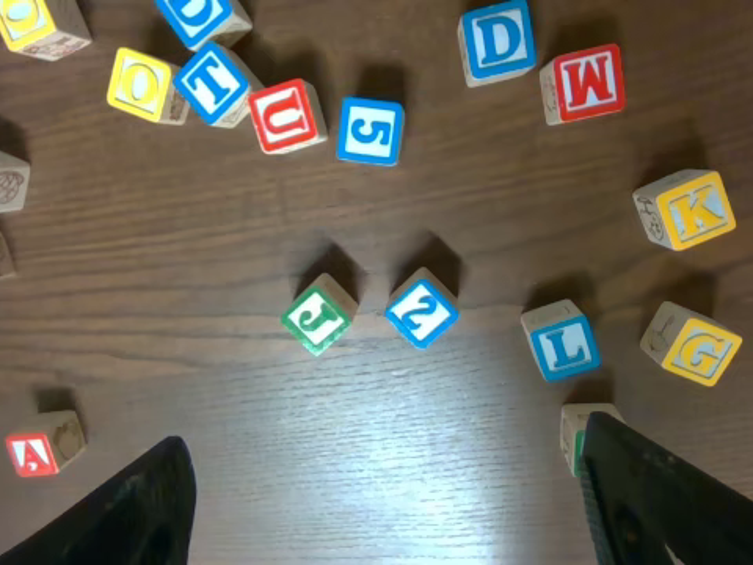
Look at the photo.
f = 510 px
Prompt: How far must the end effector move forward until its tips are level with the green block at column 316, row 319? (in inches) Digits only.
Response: 6.8

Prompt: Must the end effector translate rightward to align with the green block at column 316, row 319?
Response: No

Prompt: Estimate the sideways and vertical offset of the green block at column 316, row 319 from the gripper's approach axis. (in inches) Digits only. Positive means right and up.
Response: [-1.2, -2.5]

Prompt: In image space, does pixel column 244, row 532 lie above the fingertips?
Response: No

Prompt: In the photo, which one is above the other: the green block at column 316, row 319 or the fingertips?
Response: The green block at column 316, row 319

